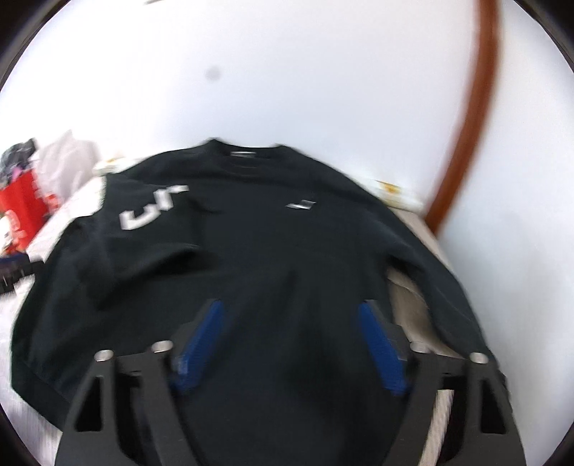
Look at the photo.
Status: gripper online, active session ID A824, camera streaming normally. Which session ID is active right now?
A824
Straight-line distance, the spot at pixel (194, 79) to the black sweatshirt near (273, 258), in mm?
426 mm
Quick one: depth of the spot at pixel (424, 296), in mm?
270 mm
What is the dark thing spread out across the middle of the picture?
A black long-sleeved garment
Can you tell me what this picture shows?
A black long-sleeved top lies spread on a white surface with one sleeve folded across it, while gripper fingers with blue parts show at the bottom edge.
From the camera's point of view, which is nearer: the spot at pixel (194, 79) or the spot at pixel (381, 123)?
The spot at pixel (194, 79)
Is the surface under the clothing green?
No, it's white.
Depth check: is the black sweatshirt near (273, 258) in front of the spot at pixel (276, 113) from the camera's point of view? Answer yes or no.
Yes
